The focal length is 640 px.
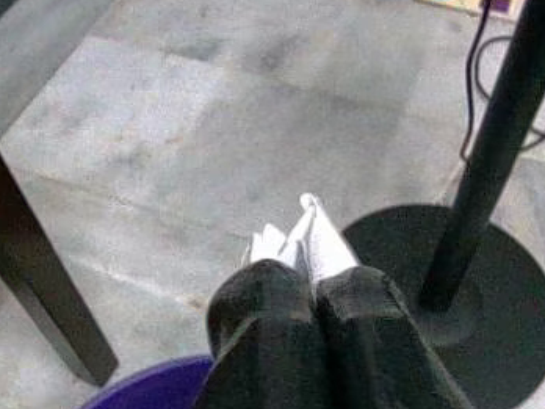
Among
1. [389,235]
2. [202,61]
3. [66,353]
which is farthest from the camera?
[202,61]

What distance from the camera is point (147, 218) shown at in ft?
2.765

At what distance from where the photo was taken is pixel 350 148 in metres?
0.905

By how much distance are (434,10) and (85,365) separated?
30.69 inches

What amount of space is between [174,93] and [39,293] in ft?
1.597

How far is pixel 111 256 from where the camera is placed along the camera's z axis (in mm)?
811

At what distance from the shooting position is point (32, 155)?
2.950ft

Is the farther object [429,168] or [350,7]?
[350,7]

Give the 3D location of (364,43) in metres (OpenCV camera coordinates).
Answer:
(0.144, -0.250, 1.020)

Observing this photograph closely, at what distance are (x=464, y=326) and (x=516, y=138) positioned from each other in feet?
0.916

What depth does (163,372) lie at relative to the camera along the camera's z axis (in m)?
0.406

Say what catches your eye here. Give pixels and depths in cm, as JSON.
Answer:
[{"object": "small white scrap", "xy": [299, 235], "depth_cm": 11.7}]

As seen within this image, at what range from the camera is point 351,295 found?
0.085 meters

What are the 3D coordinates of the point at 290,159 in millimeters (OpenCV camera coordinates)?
(26, -62, 895)

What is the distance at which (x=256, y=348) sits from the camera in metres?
0.067

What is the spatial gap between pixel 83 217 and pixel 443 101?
0.542 meters

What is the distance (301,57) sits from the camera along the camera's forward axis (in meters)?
1.004

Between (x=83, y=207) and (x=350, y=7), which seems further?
(x=350, y=7)
